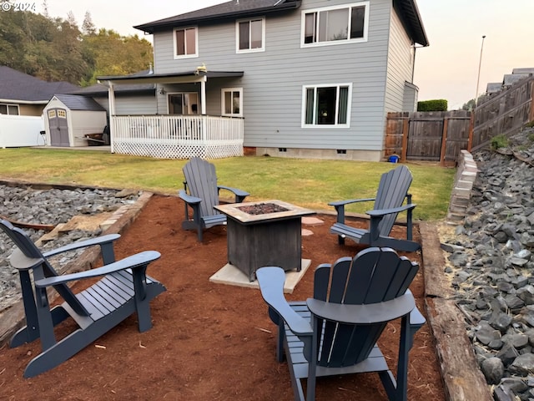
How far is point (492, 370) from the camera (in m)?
1.83
